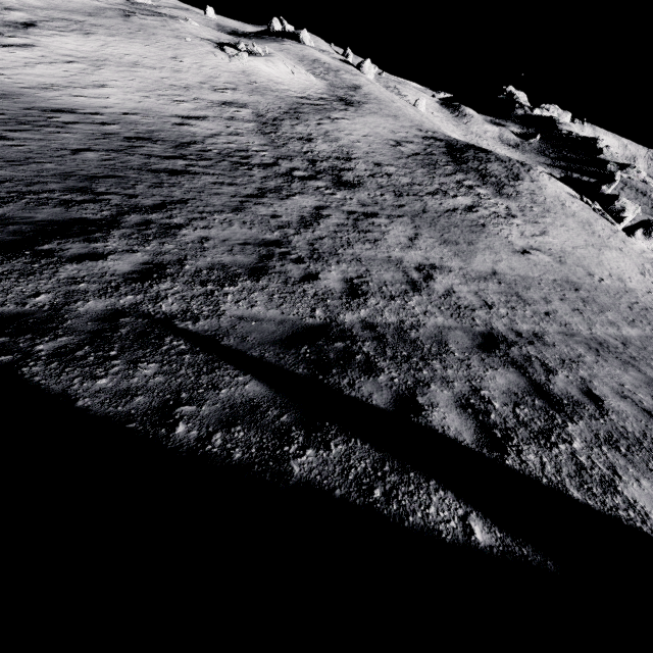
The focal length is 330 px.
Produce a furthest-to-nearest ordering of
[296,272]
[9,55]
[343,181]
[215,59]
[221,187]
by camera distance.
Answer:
[215,59] > [9,55] > [343,181] > [221,187] > [296,272]

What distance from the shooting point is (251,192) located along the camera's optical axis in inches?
478

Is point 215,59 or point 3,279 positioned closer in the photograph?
point 3,279

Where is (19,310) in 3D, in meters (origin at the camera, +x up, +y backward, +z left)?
(0.20, -4.18, 3.92)

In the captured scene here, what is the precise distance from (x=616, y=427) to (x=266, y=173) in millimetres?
14969

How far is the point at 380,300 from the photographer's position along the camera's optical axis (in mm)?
7328

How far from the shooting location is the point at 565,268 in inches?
577

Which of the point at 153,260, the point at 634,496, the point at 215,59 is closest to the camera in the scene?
the point at 634,496

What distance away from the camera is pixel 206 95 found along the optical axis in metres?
24.2

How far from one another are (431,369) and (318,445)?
263 cm

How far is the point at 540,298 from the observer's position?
10664mm

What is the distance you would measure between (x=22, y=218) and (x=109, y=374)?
18.7 ft

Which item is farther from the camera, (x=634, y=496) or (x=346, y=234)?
(x=346, y=234)

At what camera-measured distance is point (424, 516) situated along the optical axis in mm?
2676

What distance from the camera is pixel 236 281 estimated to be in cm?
634

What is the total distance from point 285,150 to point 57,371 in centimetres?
1928

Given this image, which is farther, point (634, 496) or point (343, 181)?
point (343, 181)

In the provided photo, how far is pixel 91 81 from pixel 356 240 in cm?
2179

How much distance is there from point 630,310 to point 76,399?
1682 cm

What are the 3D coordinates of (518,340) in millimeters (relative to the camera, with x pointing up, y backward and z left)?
(-315, -7457, -4393)

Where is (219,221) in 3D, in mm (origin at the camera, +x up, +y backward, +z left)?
(2850, -8898, 2906)

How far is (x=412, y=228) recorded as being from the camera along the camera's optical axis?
13.7 metres

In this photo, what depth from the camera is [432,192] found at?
64.0 feet
